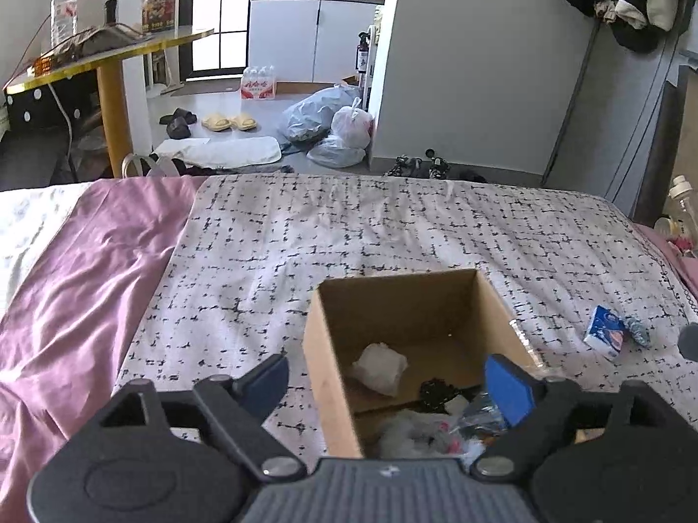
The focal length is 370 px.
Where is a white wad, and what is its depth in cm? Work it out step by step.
Position in the image: (380, 368)
Edges: (360, 355), (400, 381)
Apparent size = √((400 - 360)² + (381 - 355)²) = 48 px
Real size ≈ 4.2 cm
Distance = focal length × real size / apparent size = 370 × 4.2 / 48 = 32.4 cm
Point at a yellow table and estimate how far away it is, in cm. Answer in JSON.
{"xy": [108, 57], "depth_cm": 43.8}
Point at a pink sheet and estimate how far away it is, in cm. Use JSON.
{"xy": [74, 288], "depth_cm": 36.0}
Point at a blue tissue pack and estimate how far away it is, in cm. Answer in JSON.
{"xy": [606, 337], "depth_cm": 40.0}
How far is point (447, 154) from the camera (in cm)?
163.5
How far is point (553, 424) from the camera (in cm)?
7.3
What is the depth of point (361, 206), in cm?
57.7
